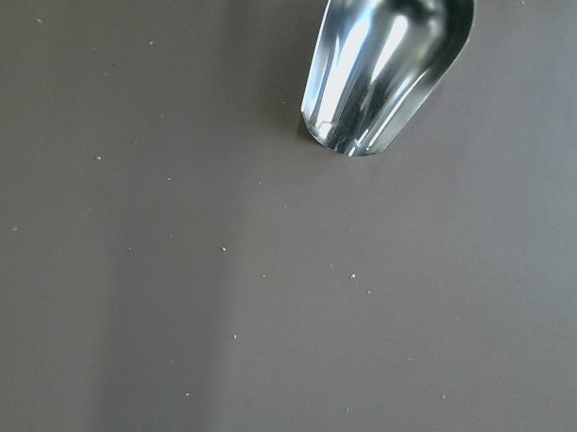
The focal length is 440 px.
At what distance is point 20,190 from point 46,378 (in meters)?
0.15

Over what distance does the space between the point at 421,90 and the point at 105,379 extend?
327 millimetres

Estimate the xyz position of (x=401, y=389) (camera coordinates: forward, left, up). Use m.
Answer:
(0.346, -0.090, -0.138)

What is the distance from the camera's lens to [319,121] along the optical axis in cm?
32.3

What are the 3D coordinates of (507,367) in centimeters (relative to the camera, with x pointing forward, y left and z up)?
(34.6, -17.5, -12.1)

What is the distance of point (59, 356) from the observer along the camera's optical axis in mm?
344

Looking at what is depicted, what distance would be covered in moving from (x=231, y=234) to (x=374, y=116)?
0.458ft

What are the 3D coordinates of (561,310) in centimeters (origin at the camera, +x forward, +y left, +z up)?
(34.4, -21.7, -7.6)

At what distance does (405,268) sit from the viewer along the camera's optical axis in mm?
342

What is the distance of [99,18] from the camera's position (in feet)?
1.09

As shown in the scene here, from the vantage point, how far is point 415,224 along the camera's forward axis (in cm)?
34.0

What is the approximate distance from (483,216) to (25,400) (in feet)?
1.27

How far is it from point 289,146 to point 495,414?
0.887ft

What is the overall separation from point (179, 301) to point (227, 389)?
0.260 feet

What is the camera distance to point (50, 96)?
1.098 feet

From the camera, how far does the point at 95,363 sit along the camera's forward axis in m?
0.34

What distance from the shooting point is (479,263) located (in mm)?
342

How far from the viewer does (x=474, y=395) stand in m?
0.35
